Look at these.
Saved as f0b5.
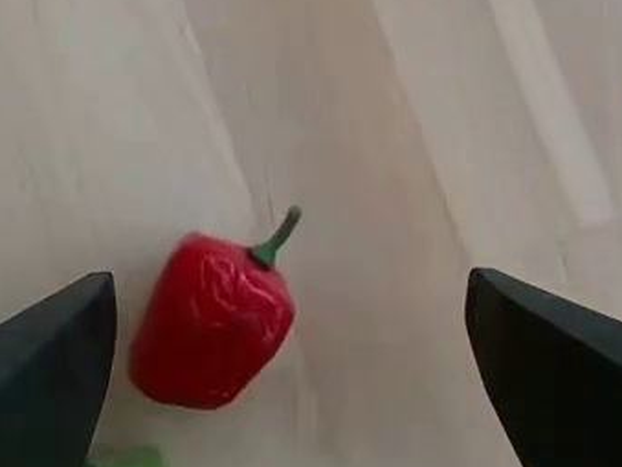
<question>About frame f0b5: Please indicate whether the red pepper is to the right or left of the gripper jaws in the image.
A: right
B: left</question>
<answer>B</answer>
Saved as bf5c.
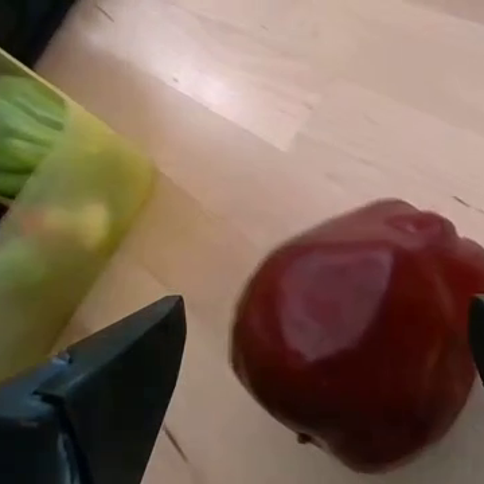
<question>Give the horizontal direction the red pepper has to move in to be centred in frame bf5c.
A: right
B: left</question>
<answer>B</answer>
